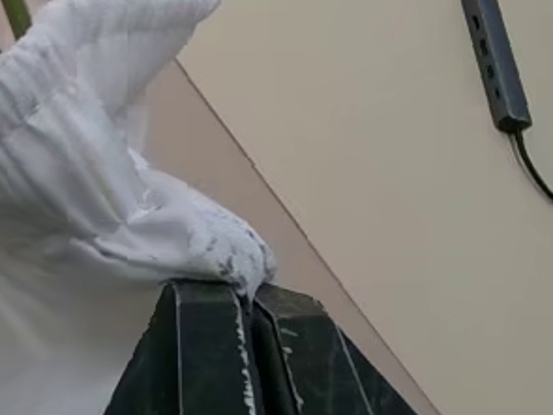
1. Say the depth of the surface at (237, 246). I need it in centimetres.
approx. 8.5 centimetres
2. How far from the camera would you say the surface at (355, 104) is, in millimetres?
approx. 446 millimetres
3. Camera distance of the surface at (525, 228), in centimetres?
approx. 49.1 centimetres
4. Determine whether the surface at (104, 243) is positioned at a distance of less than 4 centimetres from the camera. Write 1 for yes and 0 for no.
0
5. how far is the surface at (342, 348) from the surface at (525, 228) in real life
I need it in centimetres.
approx. 44.4 centimetres
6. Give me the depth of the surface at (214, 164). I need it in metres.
approx. 0.360 metres
